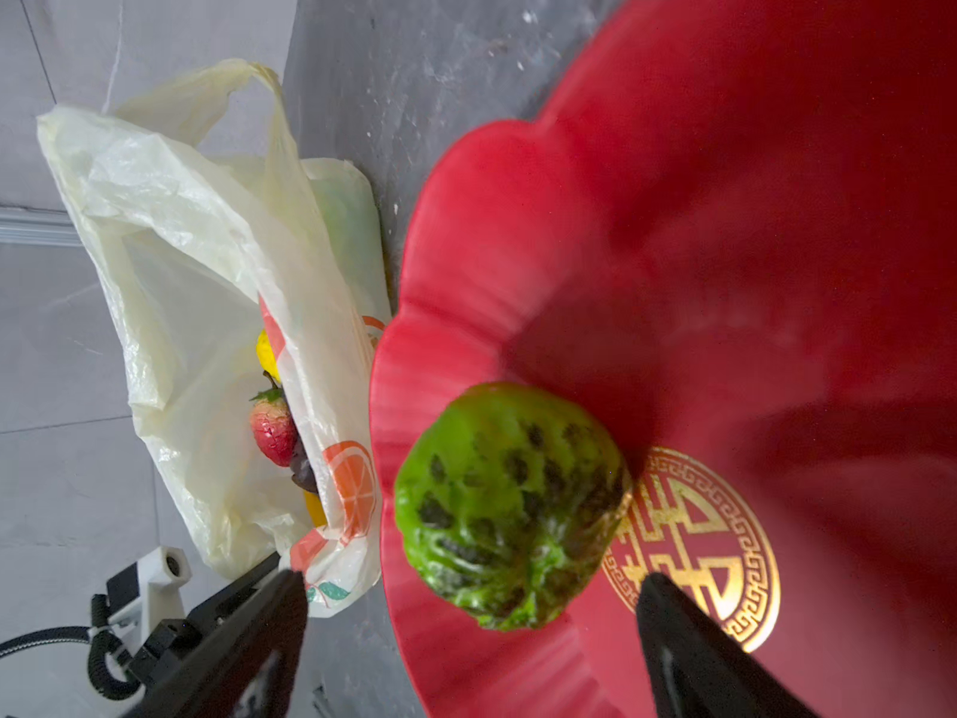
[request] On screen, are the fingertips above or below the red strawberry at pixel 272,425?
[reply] below
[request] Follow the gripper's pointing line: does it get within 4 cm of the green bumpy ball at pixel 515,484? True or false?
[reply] true
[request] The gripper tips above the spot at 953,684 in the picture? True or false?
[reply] true
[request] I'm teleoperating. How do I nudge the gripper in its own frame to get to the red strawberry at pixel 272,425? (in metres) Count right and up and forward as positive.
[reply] (-0.181, -0.130, 0.246)
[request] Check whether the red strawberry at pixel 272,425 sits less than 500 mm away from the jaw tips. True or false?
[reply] true
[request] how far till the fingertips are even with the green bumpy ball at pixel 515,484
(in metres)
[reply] 0.018
